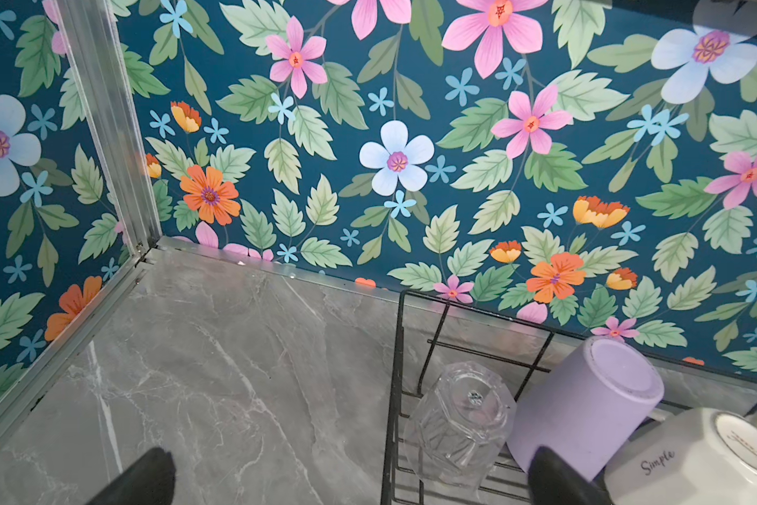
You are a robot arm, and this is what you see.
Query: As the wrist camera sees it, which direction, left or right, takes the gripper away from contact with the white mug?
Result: left
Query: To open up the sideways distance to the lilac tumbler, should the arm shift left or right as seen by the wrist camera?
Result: left
